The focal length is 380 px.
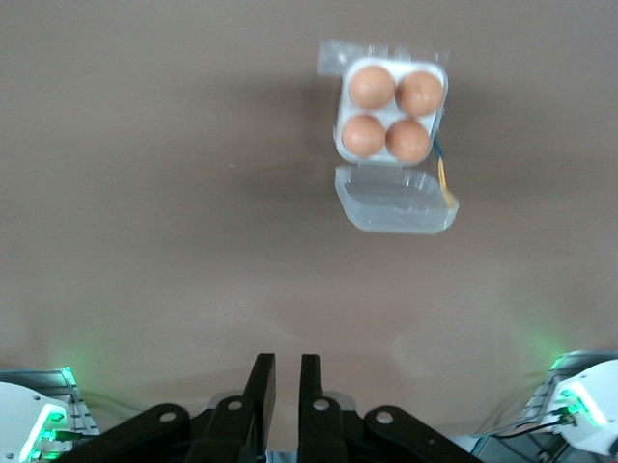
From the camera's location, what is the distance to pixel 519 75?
400mm

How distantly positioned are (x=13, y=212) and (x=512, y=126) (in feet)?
1.91

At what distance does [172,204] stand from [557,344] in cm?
69.6

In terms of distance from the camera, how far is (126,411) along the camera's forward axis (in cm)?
64.6

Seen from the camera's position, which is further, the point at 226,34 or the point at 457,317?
the point at 457,317

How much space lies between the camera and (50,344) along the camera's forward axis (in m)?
0.54

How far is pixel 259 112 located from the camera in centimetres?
39.3

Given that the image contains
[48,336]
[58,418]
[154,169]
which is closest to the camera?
[154,169]

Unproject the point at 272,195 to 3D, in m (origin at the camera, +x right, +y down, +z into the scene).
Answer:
(-0.047, -0.048, 0.449)

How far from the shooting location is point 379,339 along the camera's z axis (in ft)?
2.01

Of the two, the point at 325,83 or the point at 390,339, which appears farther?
the point at 390,339

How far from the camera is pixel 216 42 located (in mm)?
354

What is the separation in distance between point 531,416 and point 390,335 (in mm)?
444

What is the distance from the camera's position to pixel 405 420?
0.357 feet

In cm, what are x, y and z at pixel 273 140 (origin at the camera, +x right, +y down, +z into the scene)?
(-4.2, -10.5, 41.1)

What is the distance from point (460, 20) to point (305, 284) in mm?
360

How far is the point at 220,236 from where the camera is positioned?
1.550 feet
